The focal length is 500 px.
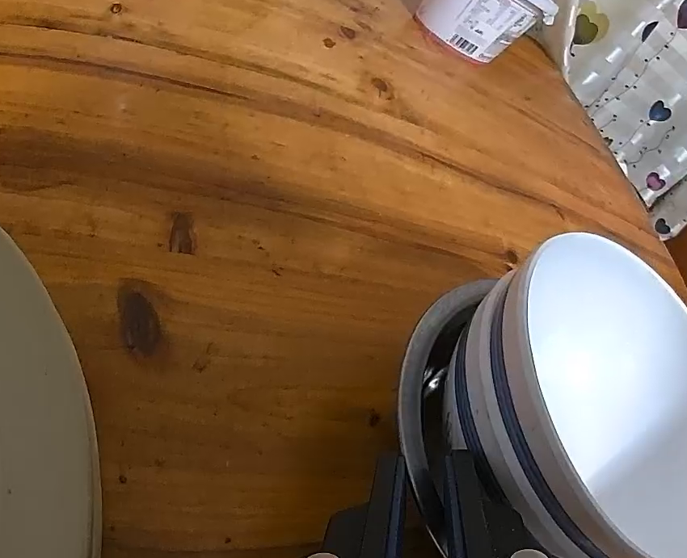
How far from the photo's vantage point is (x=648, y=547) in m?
0.09

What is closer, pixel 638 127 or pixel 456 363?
pixel 456 363

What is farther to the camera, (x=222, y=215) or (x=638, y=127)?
(x=638, y=127)

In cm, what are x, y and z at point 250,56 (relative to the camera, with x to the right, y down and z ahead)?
(-5.6, -12.7, 26.1)

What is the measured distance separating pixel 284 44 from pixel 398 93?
82 mm

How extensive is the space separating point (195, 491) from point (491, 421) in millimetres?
85

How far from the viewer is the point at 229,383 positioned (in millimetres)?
153

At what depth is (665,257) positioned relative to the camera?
15.91 inches

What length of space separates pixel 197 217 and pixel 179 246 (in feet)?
0.05

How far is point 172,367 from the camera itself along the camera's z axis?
0.15m

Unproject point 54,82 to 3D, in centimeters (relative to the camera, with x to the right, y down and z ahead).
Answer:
(-13.4, -9.2, 18.7)

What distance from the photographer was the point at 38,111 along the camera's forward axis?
17.5 centimetres

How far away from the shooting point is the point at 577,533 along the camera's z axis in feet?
0.32

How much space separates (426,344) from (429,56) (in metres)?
0.31

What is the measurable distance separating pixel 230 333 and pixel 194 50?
0.17 metres

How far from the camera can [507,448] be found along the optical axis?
107mm

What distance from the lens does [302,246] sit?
7.83 inches

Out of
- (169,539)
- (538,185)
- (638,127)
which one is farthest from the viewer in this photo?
(638,127)

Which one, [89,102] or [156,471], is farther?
[89,102]

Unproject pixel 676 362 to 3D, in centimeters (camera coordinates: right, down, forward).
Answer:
(11.9, 2.8, 14.8)

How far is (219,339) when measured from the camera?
0.16 metres

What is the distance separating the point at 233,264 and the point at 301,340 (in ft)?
0.12

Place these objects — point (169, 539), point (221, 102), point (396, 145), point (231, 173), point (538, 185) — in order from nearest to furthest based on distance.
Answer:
point (169, 539), point (231, 173), point (221, 102), point (396, 145), point (538, 185)
